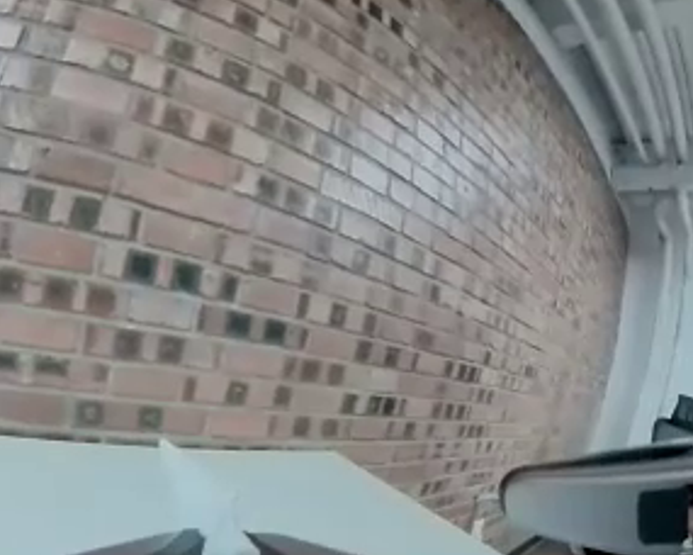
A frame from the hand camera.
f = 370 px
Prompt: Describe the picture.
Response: A tilted wide-angle view shows a reddish-brown brick wall with dark square patches, a white surface below it, pale pipes at the upper right and a grey and black object at the lower right.

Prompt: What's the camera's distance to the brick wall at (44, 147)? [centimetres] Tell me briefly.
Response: The depth is 39 cm.

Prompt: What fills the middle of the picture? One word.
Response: Wall

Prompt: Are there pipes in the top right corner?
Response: Yes, several pale pipes.

